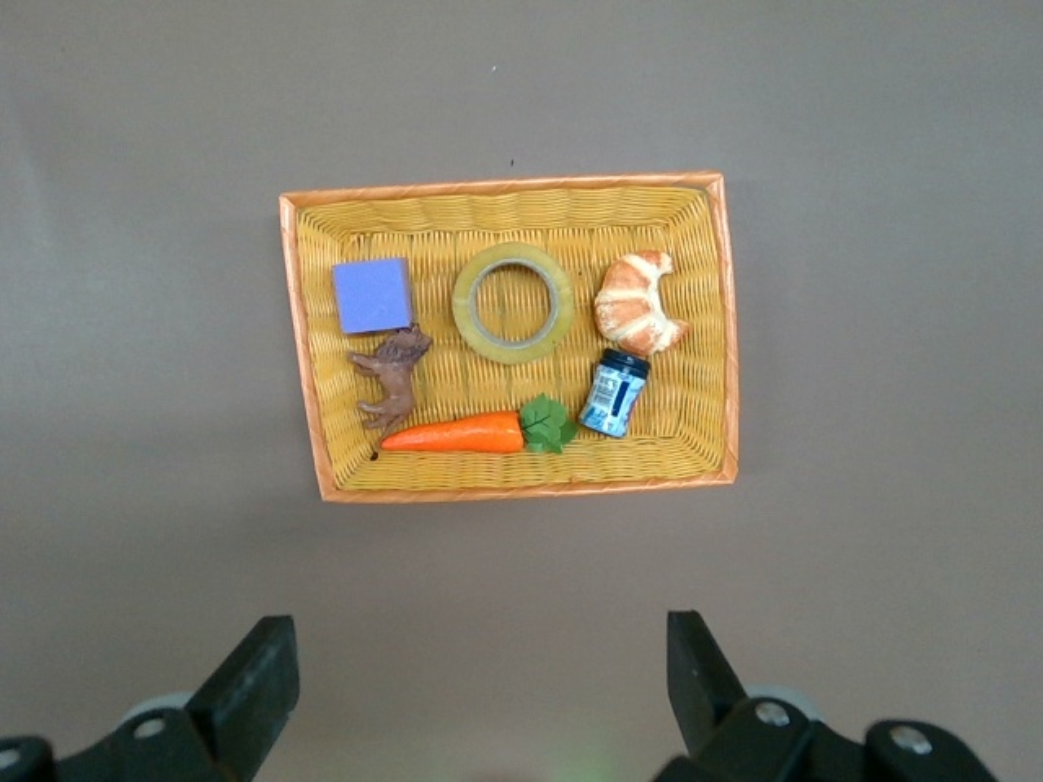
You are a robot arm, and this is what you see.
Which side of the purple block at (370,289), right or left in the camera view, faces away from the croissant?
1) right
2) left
2) left
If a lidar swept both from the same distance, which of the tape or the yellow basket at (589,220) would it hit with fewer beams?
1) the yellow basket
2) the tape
2) the tape
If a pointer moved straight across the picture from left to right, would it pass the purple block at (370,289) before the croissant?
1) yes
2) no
1) yes
